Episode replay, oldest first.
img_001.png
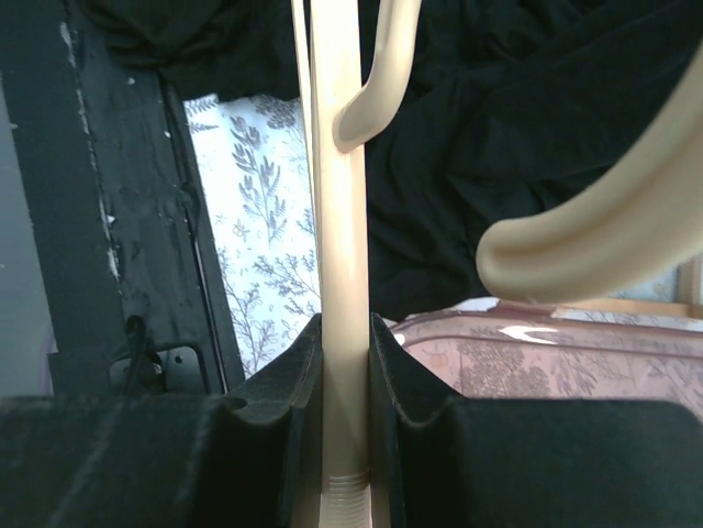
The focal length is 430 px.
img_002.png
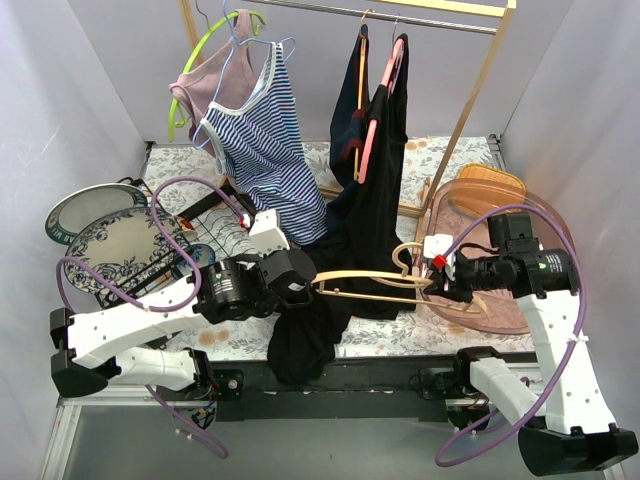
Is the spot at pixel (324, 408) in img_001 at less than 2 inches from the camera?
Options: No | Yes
No
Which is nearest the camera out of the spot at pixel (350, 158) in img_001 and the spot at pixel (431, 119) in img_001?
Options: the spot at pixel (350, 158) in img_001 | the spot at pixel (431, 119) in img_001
the spot at pixel (350, 158) in img_001
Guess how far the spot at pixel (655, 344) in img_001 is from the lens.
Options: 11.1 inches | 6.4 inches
11.1 inches
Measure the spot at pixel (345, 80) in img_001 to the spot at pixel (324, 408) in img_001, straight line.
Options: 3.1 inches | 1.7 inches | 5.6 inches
3.1 inches
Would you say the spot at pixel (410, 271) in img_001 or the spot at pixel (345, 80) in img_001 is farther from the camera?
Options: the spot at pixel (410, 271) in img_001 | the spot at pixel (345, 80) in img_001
the spot at pixel (410, 271) in img_001
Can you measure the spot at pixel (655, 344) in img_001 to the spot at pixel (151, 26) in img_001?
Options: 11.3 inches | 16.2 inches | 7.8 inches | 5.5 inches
16.2 inches
